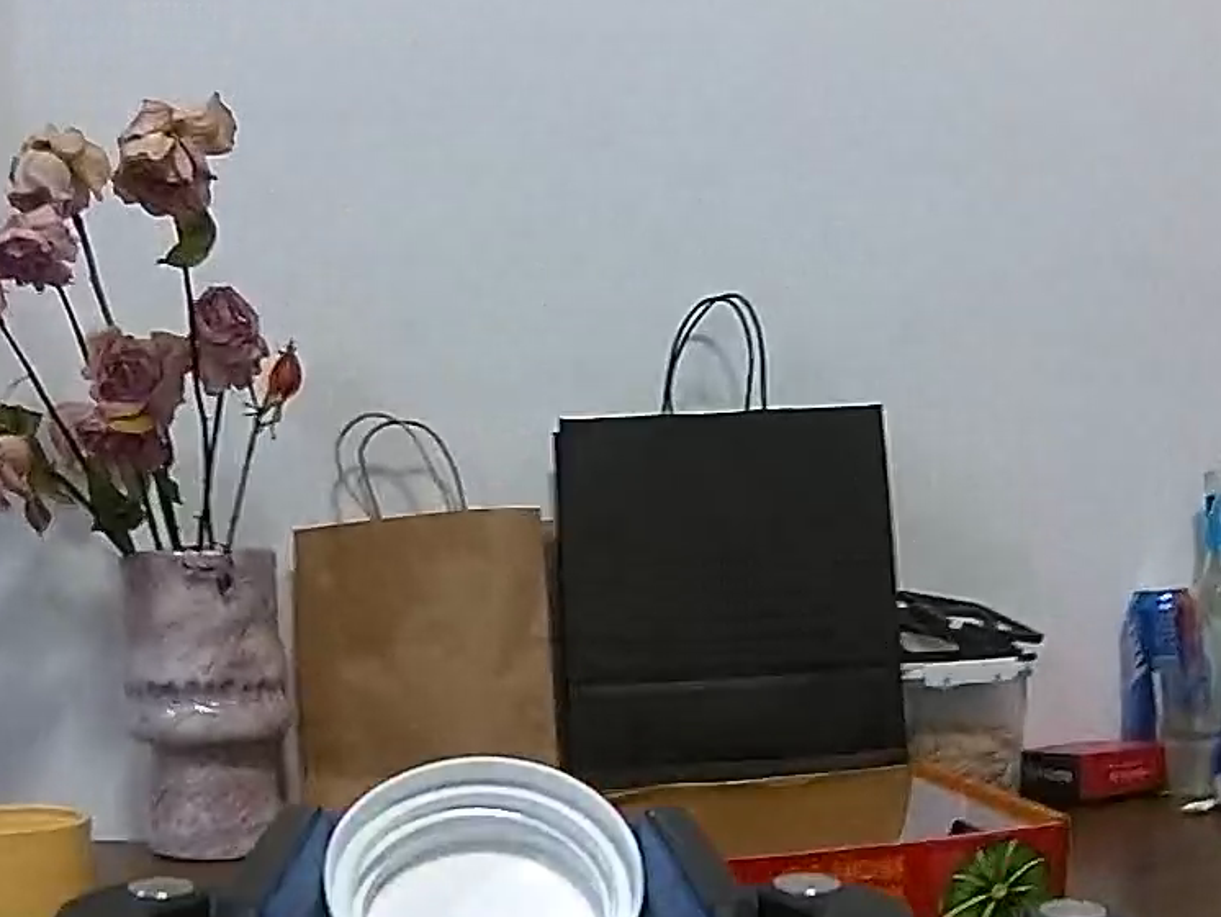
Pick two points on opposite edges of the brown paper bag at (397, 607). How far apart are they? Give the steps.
True size ≈ 20.6 cm
Edge pixels: (294, 612), (548, 600)
Size in pixels = √((548 − 294)² + (612 − 600)²) = 254 px
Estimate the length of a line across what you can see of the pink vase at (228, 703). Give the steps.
True size ≈ 12.2 cm
Edge pixels: (130, 707), (289, 702)
Size in pixels = √((289 − 130)² + (707 − 702)²) = 159 px
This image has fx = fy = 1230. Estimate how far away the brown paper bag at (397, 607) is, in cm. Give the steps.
Distance from the camera = focal length × true size ÷ size in pixels = 1230 × 20.6 ÷ 254 = 99.8 cm
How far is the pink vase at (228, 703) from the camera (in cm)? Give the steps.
Distance from the camera = focal length × true size ÷ size in pixels = 1230 × 12.2 ÷ 159 = 94.4 cm
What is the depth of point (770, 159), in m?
1.01
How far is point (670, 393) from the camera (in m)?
1.00
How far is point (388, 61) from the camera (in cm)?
103.3
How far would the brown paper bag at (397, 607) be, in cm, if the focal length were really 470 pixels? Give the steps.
Distance from the camera = focal length × true size ÷ size in pixels = 470 × 20.6 ÷ 254 = 38.1 cm
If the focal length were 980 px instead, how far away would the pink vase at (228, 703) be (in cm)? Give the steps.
Distance from the camera = focal length × true size ÷ size in pixels = 980 × 12.2 ÷ 159 = 75.2 cm
